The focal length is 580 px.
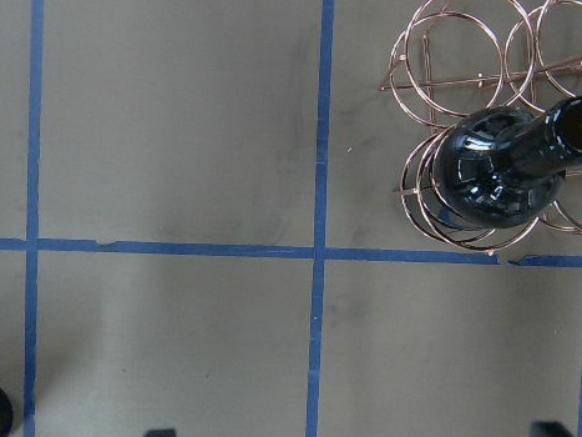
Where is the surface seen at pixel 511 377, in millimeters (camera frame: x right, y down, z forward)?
(192, 138, 493)

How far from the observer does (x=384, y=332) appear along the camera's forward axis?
495 mm

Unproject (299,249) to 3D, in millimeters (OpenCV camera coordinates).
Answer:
(8, 26, 494)

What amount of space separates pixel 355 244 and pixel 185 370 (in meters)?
0.183

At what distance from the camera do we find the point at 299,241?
493mm

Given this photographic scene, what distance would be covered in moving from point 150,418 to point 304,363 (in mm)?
142

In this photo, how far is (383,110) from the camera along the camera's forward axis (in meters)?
0.487

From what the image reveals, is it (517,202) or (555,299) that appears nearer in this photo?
(517,202)

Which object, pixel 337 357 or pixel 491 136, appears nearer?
pixel 491 136

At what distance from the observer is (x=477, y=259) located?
0.489 m

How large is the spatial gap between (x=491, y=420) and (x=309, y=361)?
0.548 feet

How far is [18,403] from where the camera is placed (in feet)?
1.657

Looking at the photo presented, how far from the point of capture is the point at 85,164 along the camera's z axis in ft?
1.625

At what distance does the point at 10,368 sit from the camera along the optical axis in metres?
0.505

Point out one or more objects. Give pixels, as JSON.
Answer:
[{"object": "copper wire wine basket", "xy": [466, 19]}]

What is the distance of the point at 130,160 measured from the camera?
1.621 feet

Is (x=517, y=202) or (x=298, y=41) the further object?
(x=298, y=41)

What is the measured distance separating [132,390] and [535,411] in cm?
35.1
